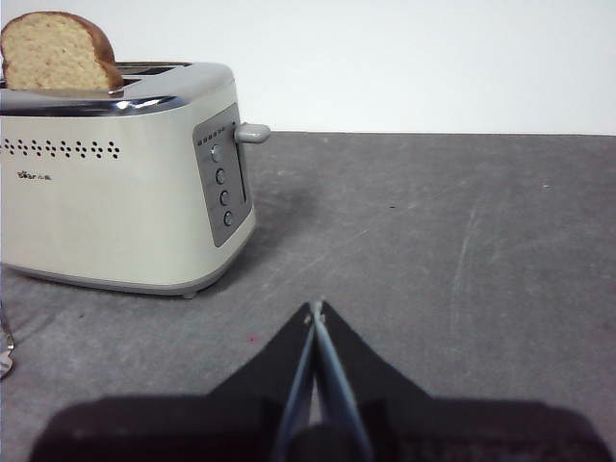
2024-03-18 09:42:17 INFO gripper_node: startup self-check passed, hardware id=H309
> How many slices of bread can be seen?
There is one slice of bread.
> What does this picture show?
A cream toaster with bread sticking out of the top stands on a dark grey surface in front of a white background, with dark gripper parts at the bottom edge.
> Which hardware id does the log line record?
H309
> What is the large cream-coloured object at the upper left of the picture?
It is a toaster.
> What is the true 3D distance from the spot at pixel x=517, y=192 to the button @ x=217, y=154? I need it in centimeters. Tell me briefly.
Roughly 37.9cm in a straight line.
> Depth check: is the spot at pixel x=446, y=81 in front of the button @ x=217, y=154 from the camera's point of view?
no
